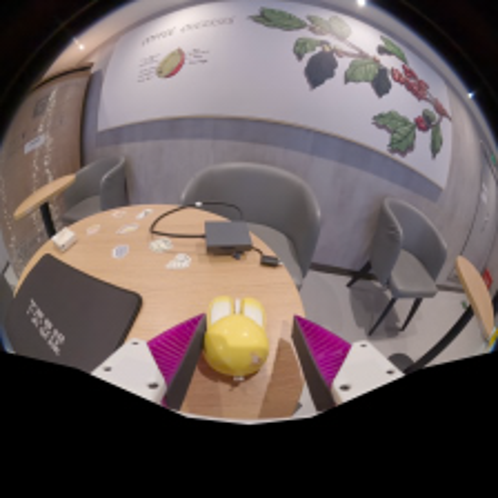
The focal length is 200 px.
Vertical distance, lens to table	193 mm
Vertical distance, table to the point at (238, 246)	23 mm
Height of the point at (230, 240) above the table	29 mm
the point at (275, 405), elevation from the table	0 mm
